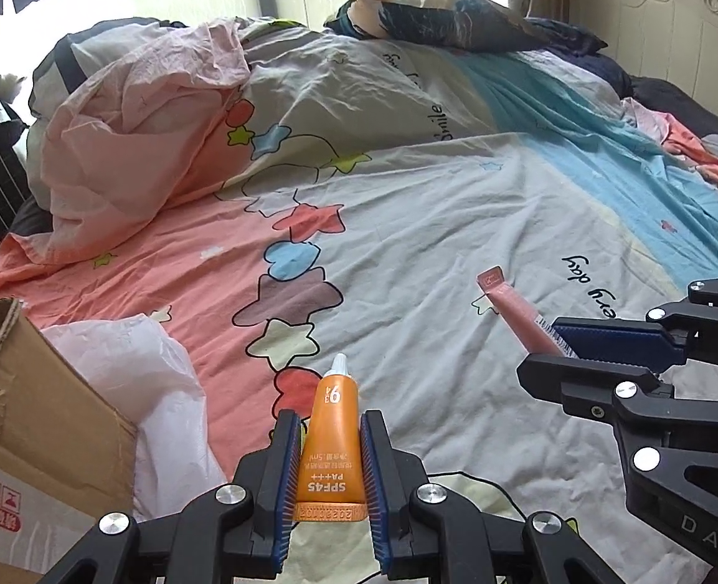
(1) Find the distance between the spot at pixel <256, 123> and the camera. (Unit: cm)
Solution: 50.4 cm
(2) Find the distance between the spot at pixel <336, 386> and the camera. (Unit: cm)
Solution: 13.3 cm
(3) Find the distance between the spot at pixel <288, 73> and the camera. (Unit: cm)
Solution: 50.8 cm
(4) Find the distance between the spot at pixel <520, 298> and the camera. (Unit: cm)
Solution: 14.0 cm
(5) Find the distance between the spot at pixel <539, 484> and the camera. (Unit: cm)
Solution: 21.7 cm
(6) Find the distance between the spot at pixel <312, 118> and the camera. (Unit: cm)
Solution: 49.6 cm
